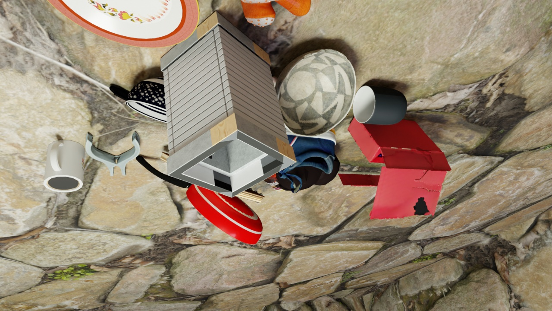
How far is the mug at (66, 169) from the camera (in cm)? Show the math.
Edges: (64, 140), (64, 192)
Actual span ≈ 11.3 cm
Span in pixels = 192 - 140 = 52 px
Focal length ≈ 400 px
Distance from the camera = focal length * actual span / span in pixels = 400 * 11.3 / 52 = 86.9 cm
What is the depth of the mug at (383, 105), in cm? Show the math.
Edges: (352, 105), (407, 105)
Actual span ≈ 12.7 cm
Span in pixels = 407 - 352 = 55 px
Distance from the camera = focal length * actual span / span in pixels = 400 * 12.7 / 55 = 92.4 cm
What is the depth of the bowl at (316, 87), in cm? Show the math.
Edges: (316, 50), (316, 135)
Actual span ≈ 17.3 cm
Span in pixels = 135 - 50 = 85 px
Distance from the camera = focal length * actual span / span in pixels = 400 * 17.3 / 85 = 81.4 cm
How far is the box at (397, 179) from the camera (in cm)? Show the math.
Edges: (339, 174), (445, 174)
Actual span ≈ 25.8 cm
Span in pixels = 445 - 339 = 106 px
Distance from the camera = focal length * actual span / span in pixels = 400 * 25.8 / 106 = 97.4 cm
